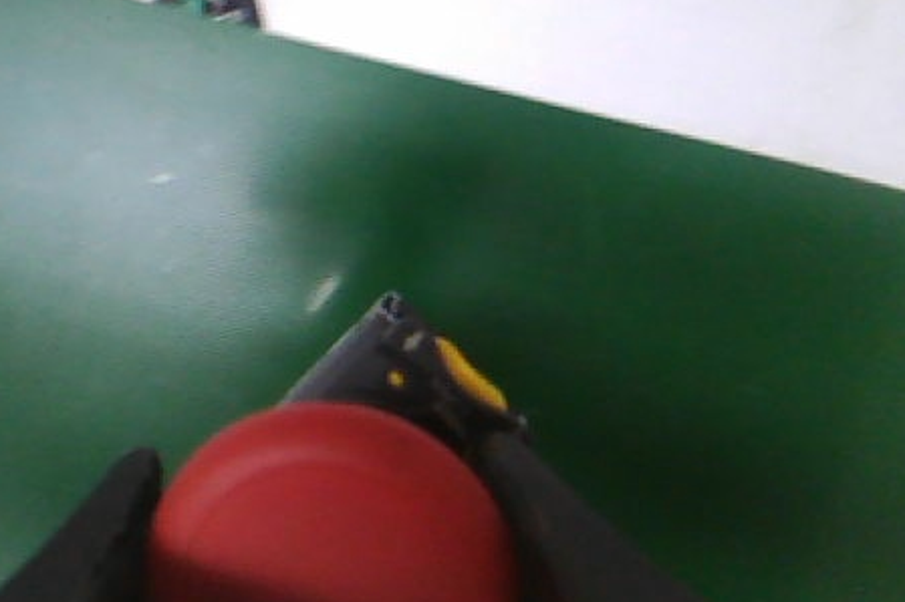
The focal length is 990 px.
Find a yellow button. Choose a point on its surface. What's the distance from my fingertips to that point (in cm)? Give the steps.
Where the fingertips would meet: at (336, 522), depth: about 11.7 cm
Yellow button: at (470, 379), depth: about 12.0 cm
Ahead = object depth - fingertip depth = 12.0 - 11.7 = 0.3 cm
Right of the fingertips: about 1.6 cm
Down from the fingertips: about -1.6 cm
Distance = sqrt(ahead^2 + right^2 + down^2) = sqrt(0.3^2 + 1.6^2 + (-1.6)^2) = 2.3 cm
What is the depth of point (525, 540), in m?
0.091
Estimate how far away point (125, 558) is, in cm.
9.1
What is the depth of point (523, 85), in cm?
28.5
